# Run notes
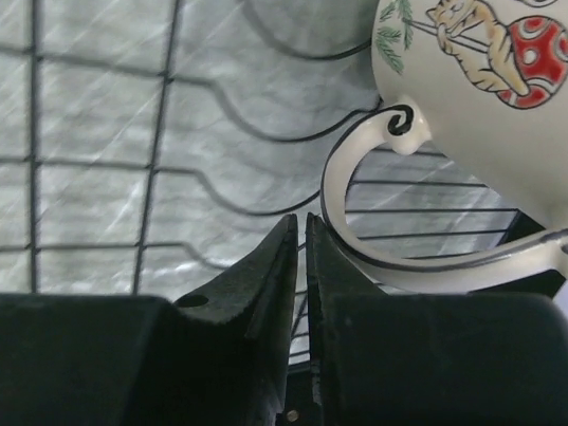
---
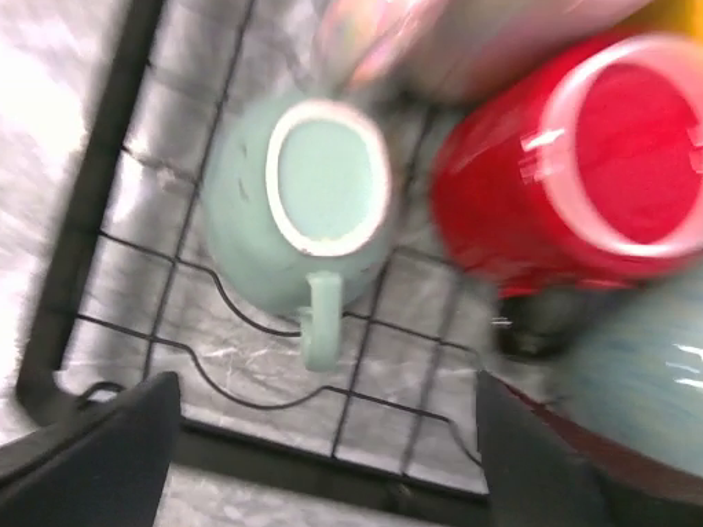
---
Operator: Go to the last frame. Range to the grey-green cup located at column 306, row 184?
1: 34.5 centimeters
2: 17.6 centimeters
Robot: 2: 17.6 centimeters
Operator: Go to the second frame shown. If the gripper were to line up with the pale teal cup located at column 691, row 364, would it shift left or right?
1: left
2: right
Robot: 2: right
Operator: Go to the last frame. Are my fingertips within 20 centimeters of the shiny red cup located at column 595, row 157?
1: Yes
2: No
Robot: 1: Yes
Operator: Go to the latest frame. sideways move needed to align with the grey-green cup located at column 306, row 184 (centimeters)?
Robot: Left: 0.8 centimeters
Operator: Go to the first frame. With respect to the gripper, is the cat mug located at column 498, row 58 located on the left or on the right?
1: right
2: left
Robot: 1: right
